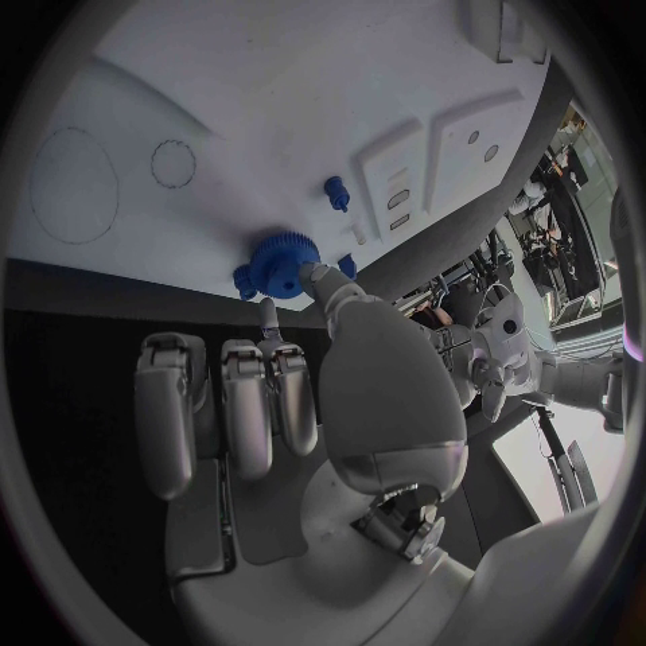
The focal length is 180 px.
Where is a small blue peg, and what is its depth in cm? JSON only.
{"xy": [337, 195], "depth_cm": 10.9}
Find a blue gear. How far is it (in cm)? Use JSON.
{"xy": [280, 264], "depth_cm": 14.1}
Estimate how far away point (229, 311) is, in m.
0.212
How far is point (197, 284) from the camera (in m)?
0.138
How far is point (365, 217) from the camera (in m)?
0.160
